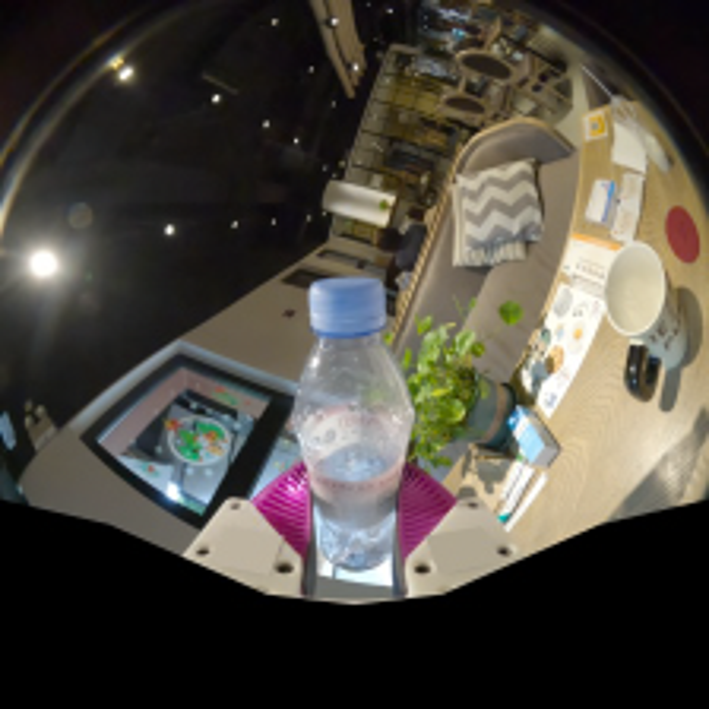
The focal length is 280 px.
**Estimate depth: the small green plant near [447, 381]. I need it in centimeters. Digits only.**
43.1

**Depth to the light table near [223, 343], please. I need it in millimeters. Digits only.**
2057

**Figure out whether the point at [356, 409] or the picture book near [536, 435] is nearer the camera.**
point at [356, 409]

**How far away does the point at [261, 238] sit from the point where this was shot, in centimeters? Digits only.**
369.8

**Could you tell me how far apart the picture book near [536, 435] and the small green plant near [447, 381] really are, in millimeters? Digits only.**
172

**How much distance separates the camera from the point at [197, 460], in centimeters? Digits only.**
120.4

